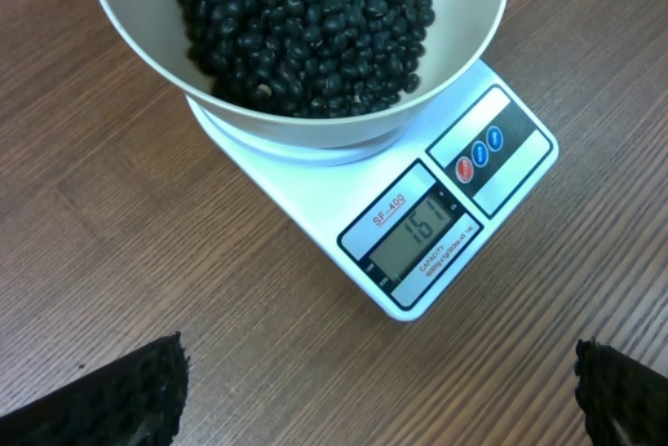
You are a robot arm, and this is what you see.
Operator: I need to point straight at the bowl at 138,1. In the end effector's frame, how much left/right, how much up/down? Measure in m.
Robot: The sideways and vertical offset from the gripper's axis to the bowl at 138,1 is 0.108 metres left and 0.076 metres up.
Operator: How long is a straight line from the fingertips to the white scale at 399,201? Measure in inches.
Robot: That's about 5.8 inches.
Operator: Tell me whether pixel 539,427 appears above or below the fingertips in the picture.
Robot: Pixel 539,427 appears below the fingertips in the picture.
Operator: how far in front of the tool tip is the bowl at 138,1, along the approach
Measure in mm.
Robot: Around 129 millimetres to go.
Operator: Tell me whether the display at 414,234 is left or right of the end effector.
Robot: Looks like right.
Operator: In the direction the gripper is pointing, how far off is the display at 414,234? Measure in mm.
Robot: 135 millimetres ahead.
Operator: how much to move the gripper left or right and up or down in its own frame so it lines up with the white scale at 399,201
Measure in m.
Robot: To line the gripper up with the white scale at 399,201 in its own frame, it should move 0.005 metres right and 0.025 metres down.
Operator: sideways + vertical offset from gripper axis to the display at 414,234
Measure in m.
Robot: To center the display at 414,234 on the tool axis, the gripper moves 0.013 metres right and 0.041 metres down.
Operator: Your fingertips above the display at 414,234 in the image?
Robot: No.
